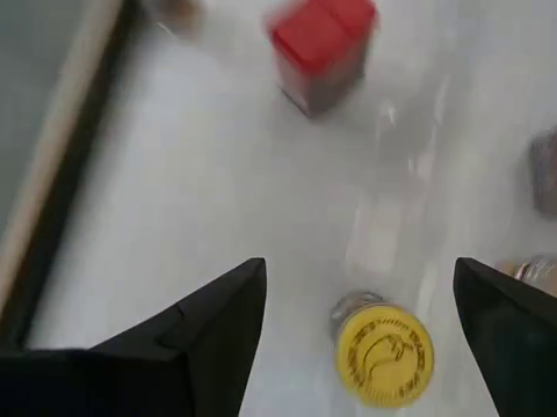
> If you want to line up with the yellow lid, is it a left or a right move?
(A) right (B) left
(A) right
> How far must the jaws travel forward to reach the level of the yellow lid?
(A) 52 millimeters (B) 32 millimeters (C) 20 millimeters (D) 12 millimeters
(A) 52 millimeters
